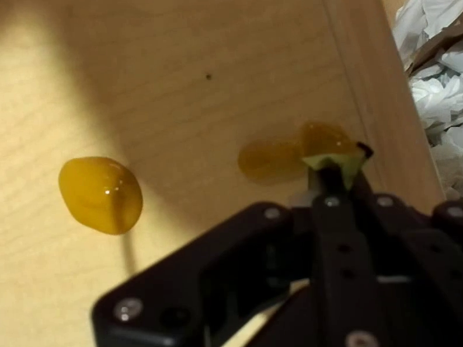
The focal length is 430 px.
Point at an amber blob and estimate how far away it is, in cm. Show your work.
Pixel: (100, 186)
Endpoints: (87, 226), (112, 160)
Apparent size = √((112 - 87)² + (226 - 160)²) = 71 px
Real size ≈ 3.6 cm
Depth = focal length × real size / apparent size = 430 × 3.6 / 71 = 21.8 cm
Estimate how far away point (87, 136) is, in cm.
22.2
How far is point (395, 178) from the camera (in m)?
0.185
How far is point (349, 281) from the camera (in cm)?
8.7
